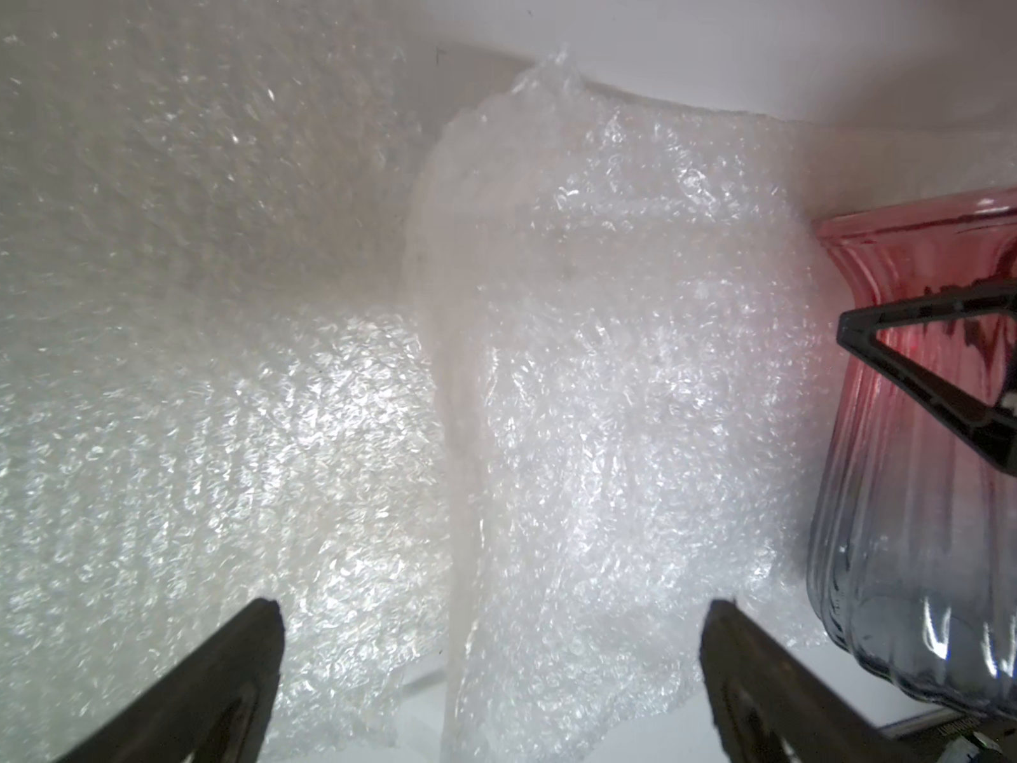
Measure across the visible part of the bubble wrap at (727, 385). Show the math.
Physical size: about 31.8 cm
Edges: (683, 699), (766, 118)
Apparent size = sqrt((766 - 683)^2 + (699 - 118)^2) = 587 px
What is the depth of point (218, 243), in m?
0.157
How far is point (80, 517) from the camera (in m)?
0.160
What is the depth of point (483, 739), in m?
0.236
